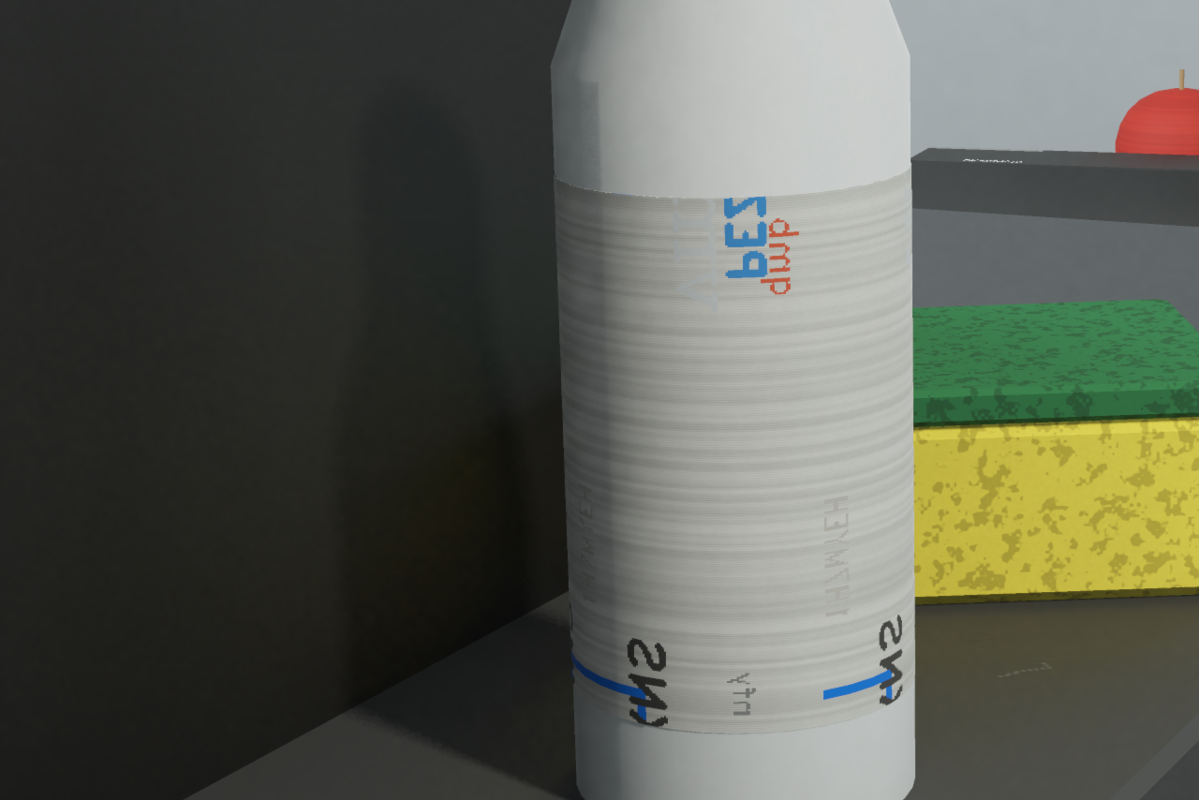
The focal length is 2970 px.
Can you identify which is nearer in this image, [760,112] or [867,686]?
[760,112]

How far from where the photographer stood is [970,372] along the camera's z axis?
19.21 inches

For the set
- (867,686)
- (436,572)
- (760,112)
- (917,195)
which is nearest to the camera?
(760,112)

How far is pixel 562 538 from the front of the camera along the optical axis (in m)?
0.497

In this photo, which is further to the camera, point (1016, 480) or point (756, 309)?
point (1016, 480)

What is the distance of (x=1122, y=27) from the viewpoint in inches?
154.06

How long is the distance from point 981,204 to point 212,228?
3.717ft

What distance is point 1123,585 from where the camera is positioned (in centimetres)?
48.4

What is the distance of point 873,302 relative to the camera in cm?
38.2

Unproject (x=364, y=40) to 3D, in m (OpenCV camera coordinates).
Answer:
(-0.034, -0.052, 0.433)

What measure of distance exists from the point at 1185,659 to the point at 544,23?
5.59 inches

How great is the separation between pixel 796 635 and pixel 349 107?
4.18 inches

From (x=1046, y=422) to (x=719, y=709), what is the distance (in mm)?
114

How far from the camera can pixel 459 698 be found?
1.476ft

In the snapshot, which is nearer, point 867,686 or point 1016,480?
point 867,686

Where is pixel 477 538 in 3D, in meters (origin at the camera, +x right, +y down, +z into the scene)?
(-0.019, 0.022, 0.473)

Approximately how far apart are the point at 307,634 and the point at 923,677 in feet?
0.308

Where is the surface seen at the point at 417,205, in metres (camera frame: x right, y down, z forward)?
(-0.028, -0.029, 0.449)

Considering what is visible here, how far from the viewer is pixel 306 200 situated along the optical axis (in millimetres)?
425

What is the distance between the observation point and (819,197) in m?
0.373

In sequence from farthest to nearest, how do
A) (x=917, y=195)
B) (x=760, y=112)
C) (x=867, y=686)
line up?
(x=917, y=195) → (x=867, y=686) → (x=760, y=112)

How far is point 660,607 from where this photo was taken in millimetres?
387

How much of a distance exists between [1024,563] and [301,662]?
0.405ft
